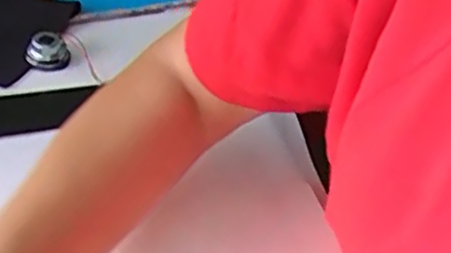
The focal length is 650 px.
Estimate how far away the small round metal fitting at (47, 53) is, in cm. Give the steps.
Edge pixels: (25, 53), (70, 53)
Actual size ≈ 3.6 cm
Size in pixels = 70 − 25 = 45 px
Depth = focal length × actual size ÷ size in pixels = 650 × 3.6 ÷ 45 = 52.0 cm
